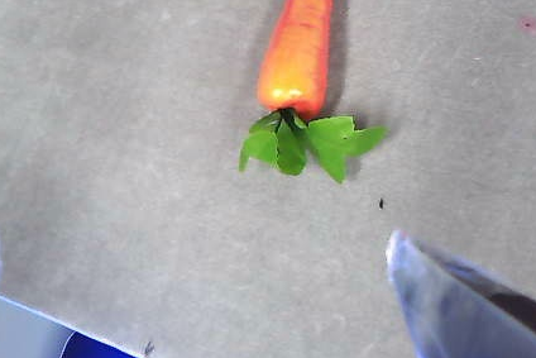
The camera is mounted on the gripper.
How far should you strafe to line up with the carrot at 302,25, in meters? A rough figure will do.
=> 0.06 m to the right.
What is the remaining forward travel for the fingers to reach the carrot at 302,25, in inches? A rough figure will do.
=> 9 in.
